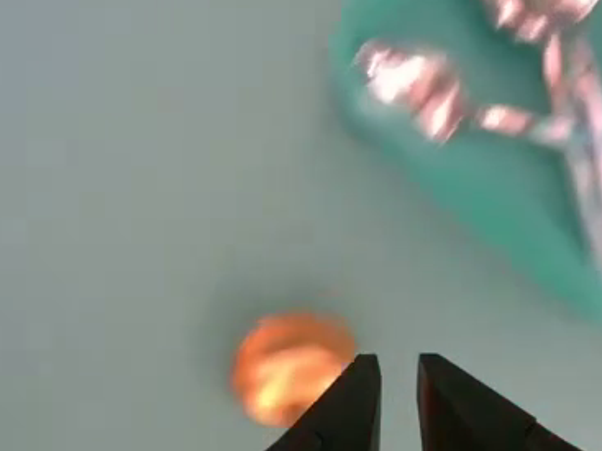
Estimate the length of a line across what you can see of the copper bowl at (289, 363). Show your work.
Physical span ≈ 5.2 cm
Opposite edges: (243, 407), (327, 317)
Span in the image = √((327 − 243)² + (407 − 317)²) = 123 px
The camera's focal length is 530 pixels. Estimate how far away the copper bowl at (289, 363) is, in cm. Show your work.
Depth = focal length × physical span / span in the image = 530 × 5.2 / 123 = 22.4 cm
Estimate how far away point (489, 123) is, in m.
0.247
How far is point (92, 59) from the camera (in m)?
0.211
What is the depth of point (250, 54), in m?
0.224
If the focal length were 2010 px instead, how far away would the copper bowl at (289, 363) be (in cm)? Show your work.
Depth = focal length × physical span / span in the image = 2010 × 5.2 / 123 = 85.0 cm
